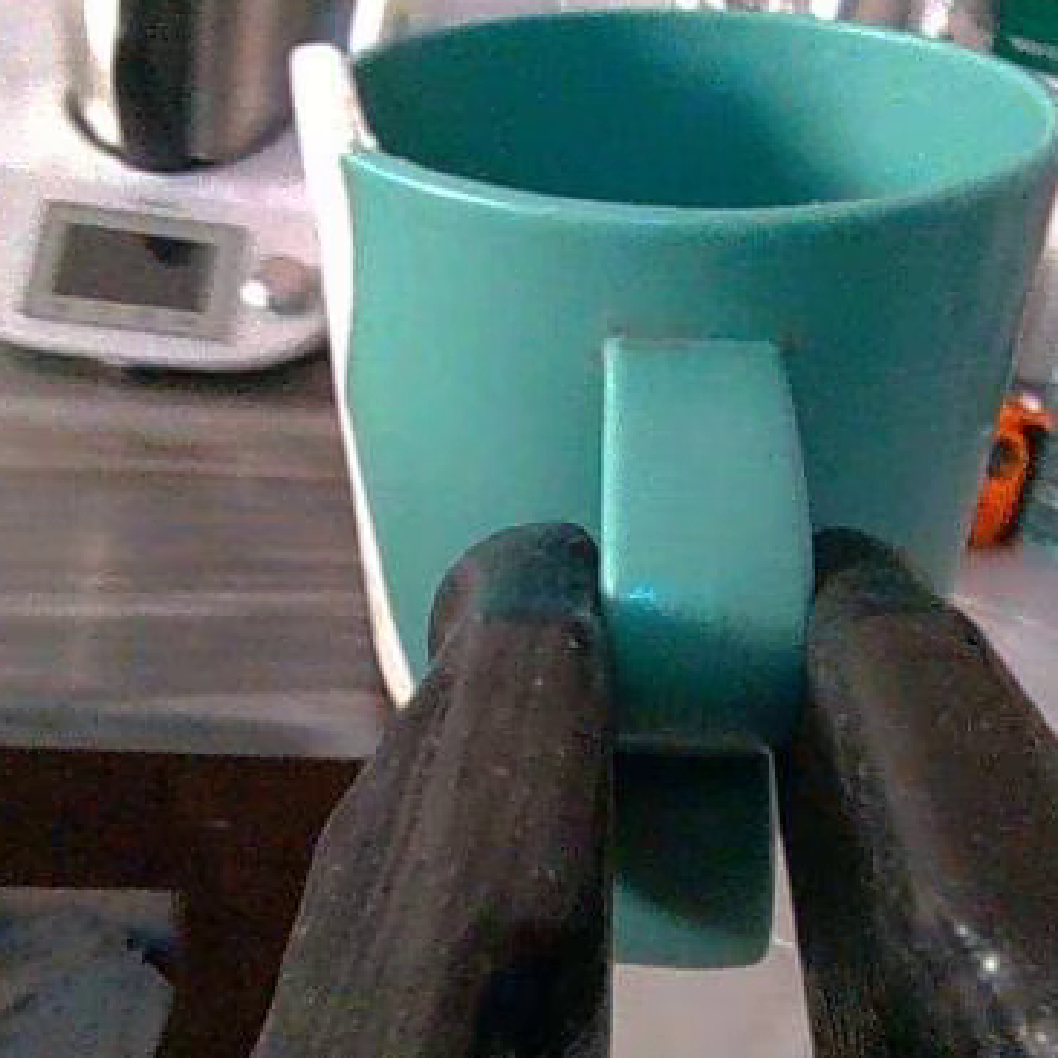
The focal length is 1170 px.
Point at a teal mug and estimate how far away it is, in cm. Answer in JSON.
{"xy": [680, 276], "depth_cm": 9.7}
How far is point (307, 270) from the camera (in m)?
0.713
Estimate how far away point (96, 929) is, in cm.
87.9
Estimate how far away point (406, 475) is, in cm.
12.6
